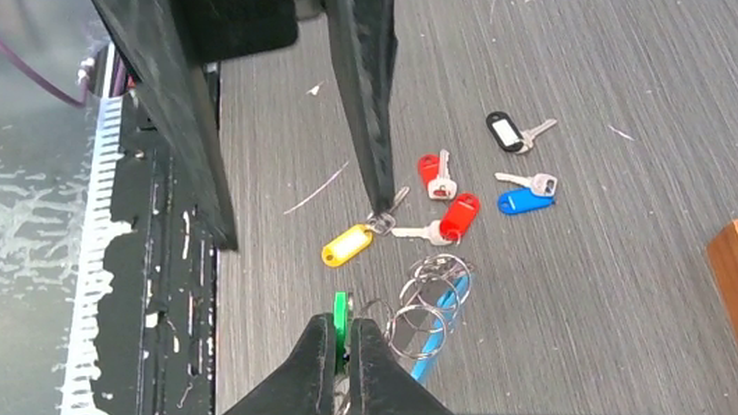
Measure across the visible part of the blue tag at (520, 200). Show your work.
Real span ≈ 4.3 cm
Edge pixels: (498, 205), (549, 196)
Apparent span = √((549 - 498)² + (205 - 196)²) = 52 px
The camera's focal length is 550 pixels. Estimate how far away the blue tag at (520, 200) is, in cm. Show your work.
Distance from the camera = focal length × real span / apparent span = 550 × 4.3 / 52 = 45.5 cm
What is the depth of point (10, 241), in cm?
51.9
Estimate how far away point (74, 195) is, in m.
0.53
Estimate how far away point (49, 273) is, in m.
0.50
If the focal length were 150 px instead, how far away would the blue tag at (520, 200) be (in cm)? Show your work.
Distance from the camera = focal length × real span / apparent span = 150 × 4.3 / 52 = 12.4 cm
